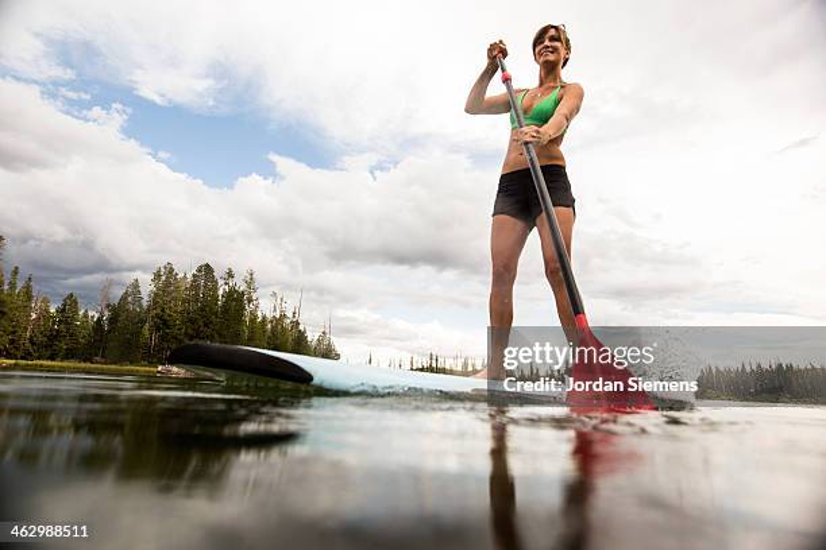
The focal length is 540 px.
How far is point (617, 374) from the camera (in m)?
2.231
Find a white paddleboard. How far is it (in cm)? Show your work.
Pixel: (328, 372)
Edge pixels: (172, 356), (563, 399)
Apparent span = √((563 - 172)² + (399 - 356)²) = 393 px
Actual span ≈ 143.7 cm
Depth = focal length · actual span / apparent span = 540 · 143.7 / 393 = 197.5 cm
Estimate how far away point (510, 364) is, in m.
2.794
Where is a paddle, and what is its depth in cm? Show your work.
Pixel: (586, 337)
Edge pixels: (500, 57), (613, 410)
Apparent span = √((613 - 500)² + (410 - 57)²) = 371 px
Actual span ≈ 153.3 cm
Depth = focal length · actual span / apparent span = 540 · 153.3 / 371 = 223.1 cm
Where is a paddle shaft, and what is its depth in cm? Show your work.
Pixel: (547, 205)
Edge pixels: (501, 59), (585, 324)
Apparent span = √((585 - 501)² + (324 - 59)²) = 278 px
Actual span ≈ 133.8 cm
Depth = focal length · actual span / apparent span = 540 · 133.8 / 278 = 259.9 cm
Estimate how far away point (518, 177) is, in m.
3.070
